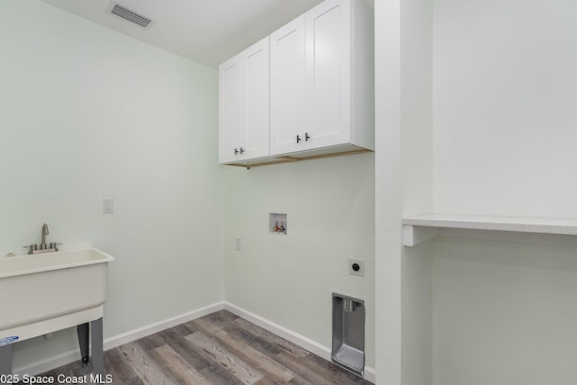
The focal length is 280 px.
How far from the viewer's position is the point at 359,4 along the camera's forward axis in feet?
5.43

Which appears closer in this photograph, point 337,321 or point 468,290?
point 468,290

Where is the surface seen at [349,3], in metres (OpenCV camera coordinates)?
(0.35, -1.09, 1.60)

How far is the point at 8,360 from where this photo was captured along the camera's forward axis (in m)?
1.44

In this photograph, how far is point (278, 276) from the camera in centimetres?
245

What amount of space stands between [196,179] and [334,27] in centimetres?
189

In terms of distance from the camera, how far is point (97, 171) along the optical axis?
2.20m

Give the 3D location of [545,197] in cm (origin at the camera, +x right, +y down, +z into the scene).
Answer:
(116, 2, 126)

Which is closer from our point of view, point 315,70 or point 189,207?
point 315,70

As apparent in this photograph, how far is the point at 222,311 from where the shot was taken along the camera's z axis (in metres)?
2.93

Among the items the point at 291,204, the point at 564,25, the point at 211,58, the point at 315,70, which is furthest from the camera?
the point at 211,58

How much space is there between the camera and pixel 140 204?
2.43 metres

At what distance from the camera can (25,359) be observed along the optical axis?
1834 mm

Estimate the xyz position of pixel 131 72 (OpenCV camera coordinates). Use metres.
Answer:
(-1.37, -1.04, 2.39)

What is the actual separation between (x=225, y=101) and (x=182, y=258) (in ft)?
5.12

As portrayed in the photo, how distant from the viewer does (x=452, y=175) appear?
1.51m

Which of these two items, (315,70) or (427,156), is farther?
(315,70)

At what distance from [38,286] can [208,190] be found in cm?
162

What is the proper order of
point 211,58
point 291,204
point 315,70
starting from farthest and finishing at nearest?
point 211,58 > point 291,204 > point 315,70

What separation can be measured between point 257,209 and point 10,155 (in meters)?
1.82

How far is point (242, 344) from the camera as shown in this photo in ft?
7.41

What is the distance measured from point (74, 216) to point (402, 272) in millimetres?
2303

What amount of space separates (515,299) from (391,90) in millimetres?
1162
